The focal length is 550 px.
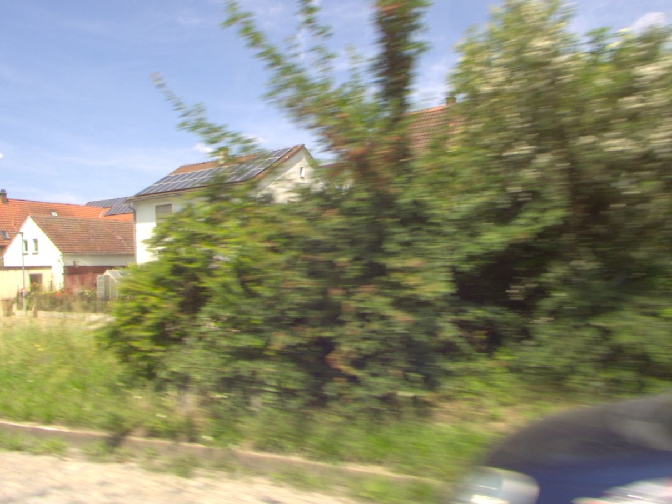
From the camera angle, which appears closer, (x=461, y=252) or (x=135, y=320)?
(x=461, y=252)

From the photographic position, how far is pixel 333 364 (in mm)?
5048

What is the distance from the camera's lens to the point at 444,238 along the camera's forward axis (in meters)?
5.37

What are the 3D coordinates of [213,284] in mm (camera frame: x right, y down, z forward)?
(-1073, 277, 4735)

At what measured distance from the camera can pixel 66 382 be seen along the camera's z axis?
20.1 ft

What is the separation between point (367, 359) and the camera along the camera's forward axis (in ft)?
15.7

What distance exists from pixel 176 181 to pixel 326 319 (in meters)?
32.9

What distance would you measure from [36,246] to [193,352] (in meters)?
43.5

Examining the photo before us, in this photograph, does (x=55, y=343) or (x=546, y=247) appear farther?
(x=55, y=343)

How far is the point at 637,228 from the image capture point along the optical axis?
5362 millimetres

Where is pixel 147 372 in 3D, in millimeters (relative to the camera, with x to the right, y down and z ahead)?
(-2014, 1238, 5712)

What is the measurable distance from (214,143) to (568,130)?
3.33m

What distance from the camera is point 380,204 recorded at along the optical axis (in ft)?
15.2

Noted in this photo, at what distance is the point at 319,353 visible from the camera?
198 inches

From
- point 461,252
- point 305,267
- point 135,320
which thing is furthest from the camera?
point 135,320

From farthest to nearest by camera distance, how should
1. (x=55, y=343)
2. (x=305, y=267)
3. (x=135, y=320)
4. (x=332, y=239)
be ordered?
1. (x=55, y=343)
2. (x=135, y=320)
3. (x=305, y=267)
4. (x=332, y=239)

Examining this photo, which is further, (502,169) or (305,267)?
(502,169)

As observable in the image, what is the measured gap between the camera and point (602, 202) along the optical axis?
18.9ft

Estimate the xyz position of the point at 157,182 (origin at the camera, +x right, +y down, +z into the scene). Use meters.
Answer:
(-12.10, -4.49, 36.84)

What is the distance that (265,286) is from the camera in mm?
5101

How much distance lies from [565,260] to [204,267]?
3.73 meters

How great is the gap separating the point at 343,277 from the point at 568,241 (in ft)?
8.90

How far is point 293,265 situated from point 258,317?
0.66 m
